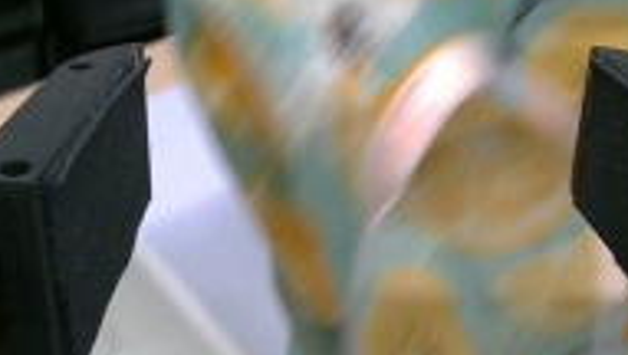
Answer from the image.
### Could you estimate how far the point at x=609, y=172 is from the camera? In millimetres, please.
97 mm

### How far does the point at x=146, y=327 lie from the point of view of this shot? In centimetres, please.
27.9 cm

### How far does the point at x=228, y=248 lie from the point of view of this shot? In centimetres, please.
37.2 cm

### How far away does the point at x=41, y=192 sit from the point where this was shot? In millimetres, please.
71 mm

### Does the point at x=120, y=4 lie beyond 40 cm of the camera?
yes

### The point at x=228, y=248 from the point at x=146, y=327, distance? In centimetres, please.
9.8 cm

